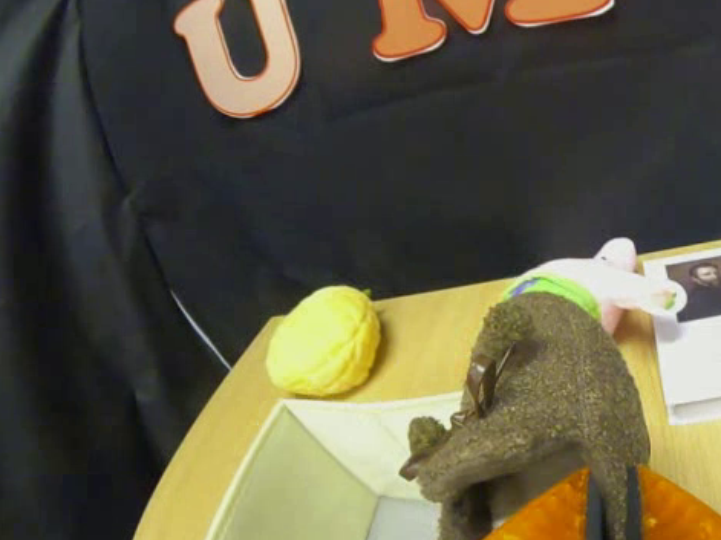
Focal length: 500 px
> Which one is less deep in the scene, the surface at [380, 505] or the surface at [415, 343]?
Pretty sure it's the surface at [380, 505].
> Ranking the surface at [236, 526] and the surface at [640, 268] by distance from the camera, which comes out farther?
The more distant is the surface at [640, 268].
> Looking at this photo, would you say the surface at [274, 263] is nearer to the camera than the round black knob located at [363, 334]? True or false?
I don't see a round black knob.
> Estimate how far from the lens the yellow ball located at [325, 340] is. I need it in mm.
It's roughly 646 mm from the lens.
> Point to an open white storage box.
[296, 533]
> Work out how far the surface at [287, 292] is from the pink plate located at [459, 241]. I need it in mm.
I can't see the pink plate here.
